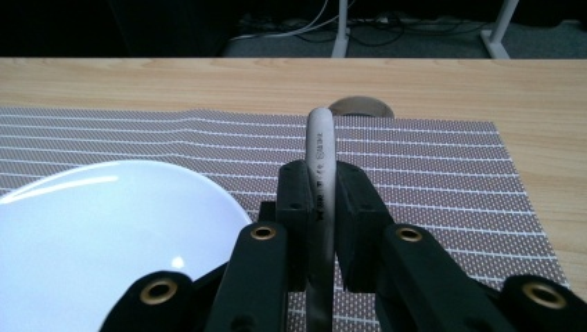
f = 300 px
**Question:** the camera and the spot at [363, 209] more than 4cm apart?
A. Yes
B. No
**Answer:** A.

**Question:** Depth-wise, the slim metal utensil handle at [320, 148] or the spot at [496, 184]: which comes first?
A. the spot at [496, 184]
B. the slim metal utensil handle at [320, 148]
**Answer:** B.

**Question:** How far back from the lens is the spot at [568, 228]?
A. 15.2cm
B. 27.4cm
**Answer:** A.

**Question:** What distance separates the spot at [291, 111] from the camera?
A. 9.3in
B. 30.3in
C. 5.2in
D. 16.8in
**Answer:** A.

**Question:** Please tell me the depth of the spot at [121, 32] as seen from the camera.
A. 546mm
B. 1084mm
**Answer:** B.

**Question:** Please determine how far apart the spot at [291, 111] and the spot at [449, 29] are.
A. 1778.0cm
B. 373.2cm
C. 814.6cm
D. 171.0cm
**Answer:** D.

